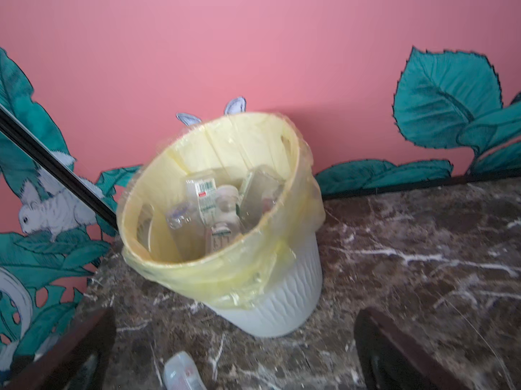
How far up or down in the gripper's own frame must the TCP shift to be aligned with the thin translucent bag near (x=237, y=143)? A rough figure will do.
5 centimeters down
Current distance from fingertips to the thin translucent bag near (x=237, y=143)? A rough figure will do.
~36 centimeters
